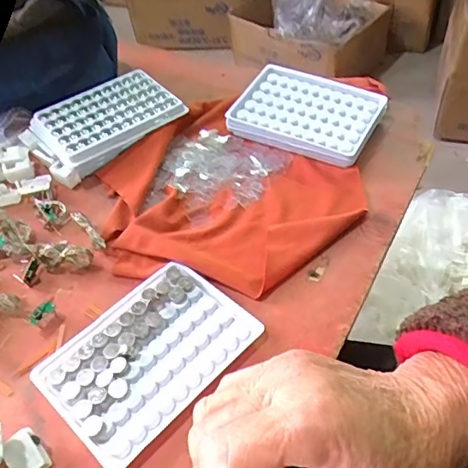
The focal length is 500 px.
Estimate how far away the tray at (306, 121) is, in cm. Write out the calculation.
Endpoints: (240, 95), (371, 135)
Actual size ≈ 13.4 cm
Size in pixels = √((371 − 240)² + (135 − 95)²) = 137 px
Distance = focal length × actual size ÷ size in pixels = 500 × 13.4 ÷ 137 = 48.9 cm
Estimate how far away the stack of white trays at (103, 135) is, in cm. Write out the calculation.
Endpoints: (39, 158), (157, 82)
Actual size ≈ 13.9 cm
Size in pixels = √((157 − 39)² + (158 − 82)²) = 140 px
Distance = focal length × actual size ÷ size in pixels = 500 × 13.9 ÷ 140 = 49.6 cm
